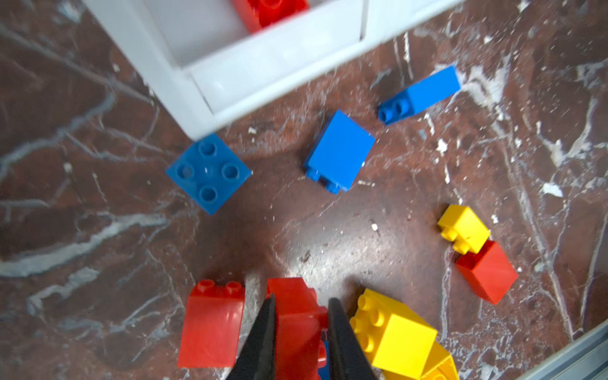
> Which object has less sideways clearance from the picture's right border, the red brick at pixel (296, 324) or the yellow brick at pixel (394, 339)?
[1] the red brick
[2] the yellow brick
2
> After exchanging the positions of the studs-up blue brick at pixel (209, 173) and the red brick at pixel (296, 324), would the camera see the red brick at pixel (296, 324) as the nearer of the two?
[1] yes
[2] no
2
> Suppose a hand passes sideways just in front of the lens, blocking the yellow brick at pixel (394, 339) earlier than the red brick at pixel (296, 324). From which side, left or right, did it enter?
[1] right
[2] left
1
